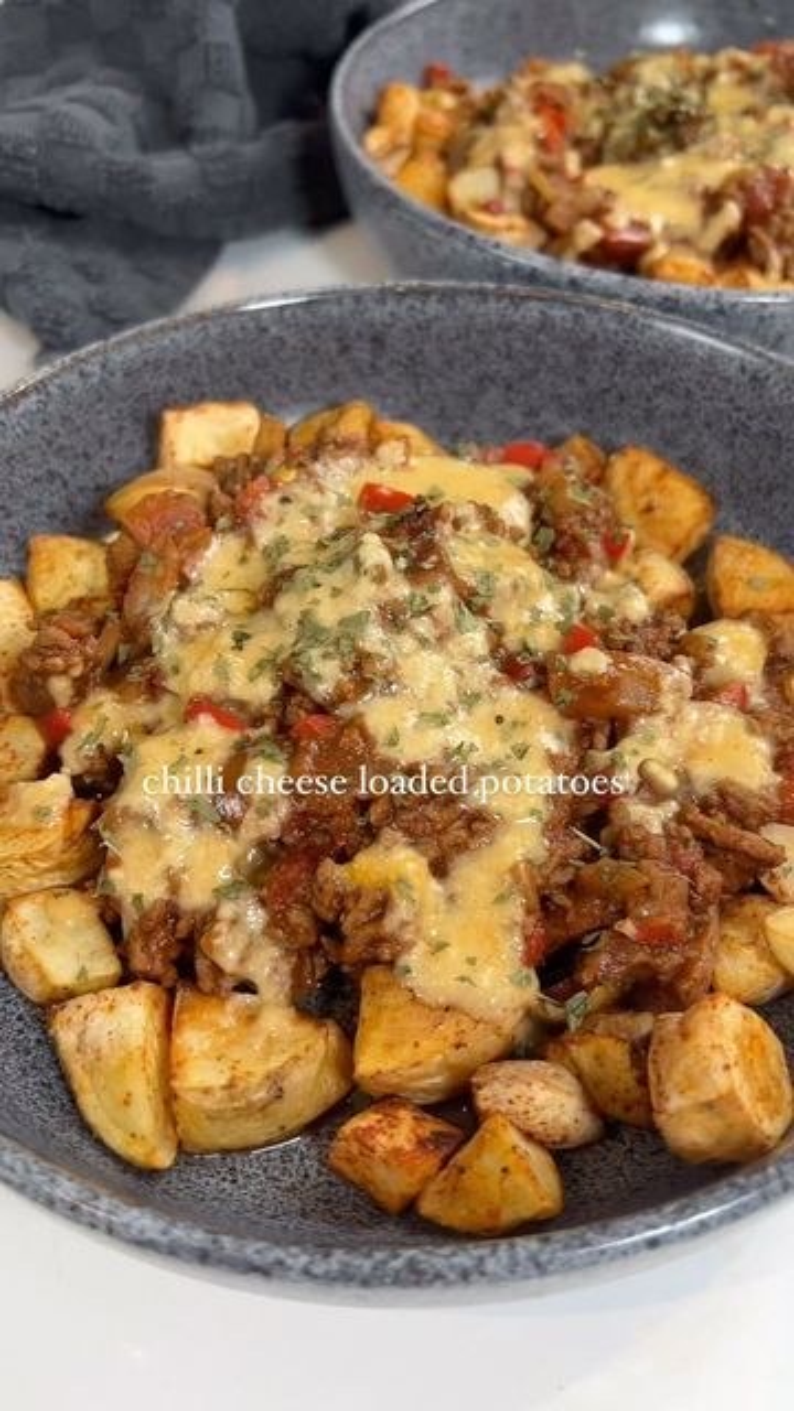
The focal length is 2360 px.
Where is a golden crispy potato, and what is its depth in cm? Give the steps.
Position in the image: (120, 1070)
Edge pixels: (100, 991), (146, 1167)
Apparent span = sqrt((146 - 100)^2 + (1167 - 991)^2) = 182 px
Real span: about 4.0 cm
Distance from the camera = focal length * real span / apparent span = 2360 * 4.0 / 182 = 51.9 cm
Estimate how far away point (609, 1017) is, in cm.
52.7
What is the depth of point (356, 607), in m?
0.565
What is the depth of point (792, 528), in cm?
65.4
